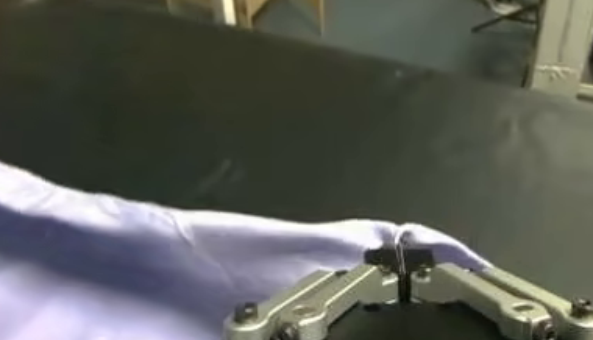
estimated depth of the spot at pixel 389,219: 40.1 cm.
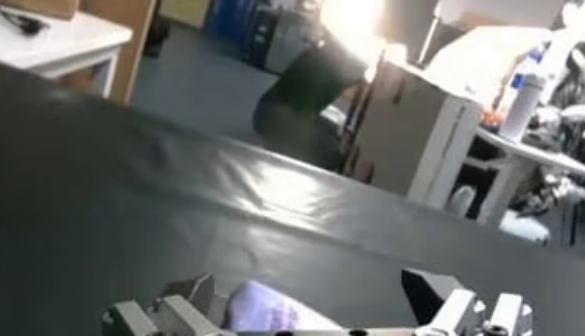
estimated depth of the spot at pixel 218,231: 39.2 cm.
